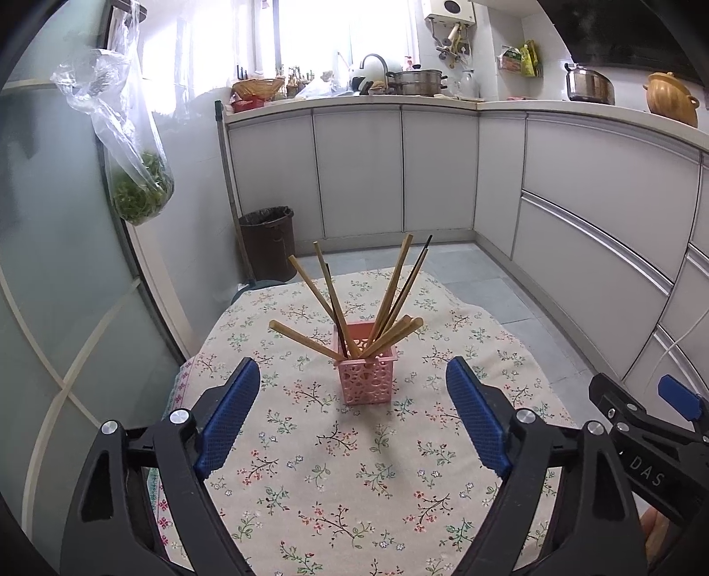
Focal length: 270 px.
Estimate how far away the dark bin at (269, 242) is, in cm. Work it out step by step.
Actual size ≈ 21.4 cm
Opposite edges: (244, 245), (294, 243)
Apparent size = √((294 − 244)² + (245 − 243)²) = 50 px
Depth = focal length × actual size ÷ apparent size = 270 × 21.4 ÷ 50 = 115.6 cm
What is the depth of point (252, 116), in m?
0.973
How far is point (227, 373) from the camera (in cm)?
42.9
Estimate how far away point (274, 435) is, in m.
0.327
